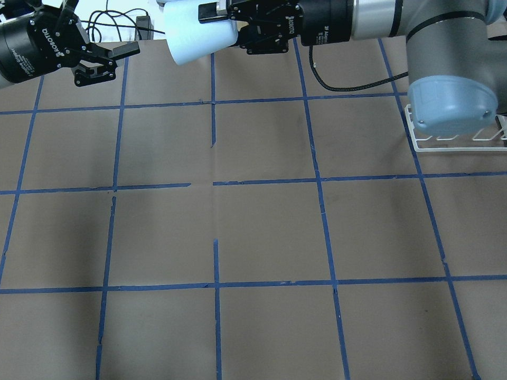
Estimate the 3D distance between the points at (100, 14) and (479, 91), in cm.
117.0
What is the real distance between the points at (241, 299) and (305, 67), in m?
0.651
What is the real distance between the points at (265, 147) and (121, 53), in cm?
49.3
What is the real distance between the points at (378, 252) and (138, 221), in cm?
53.8
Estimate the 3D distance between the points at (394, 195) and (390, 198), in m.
0.014
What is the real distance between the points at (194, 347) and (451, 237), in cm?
59.7
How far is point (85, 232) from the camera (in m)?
0.853
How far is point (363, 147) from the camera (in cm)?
90.3
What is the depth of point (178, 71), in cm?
103.6
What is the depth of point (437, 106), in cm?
36.8
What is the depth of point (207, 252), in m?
0.817
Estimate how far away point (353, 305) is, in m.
0.753
